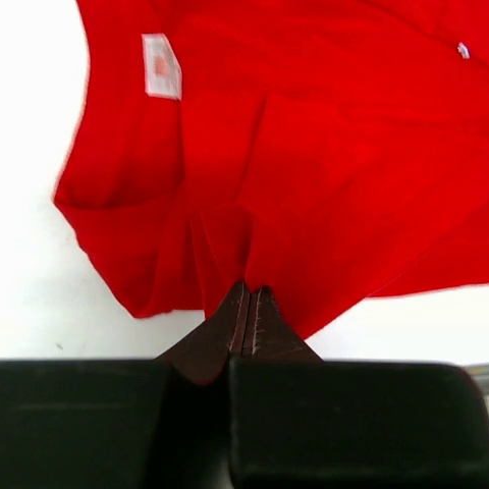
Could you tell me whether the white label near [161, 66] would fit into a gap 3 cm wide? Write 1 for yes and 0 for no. 1
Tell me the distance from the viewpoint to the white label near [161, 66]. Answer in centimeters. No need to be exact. 19 cm.
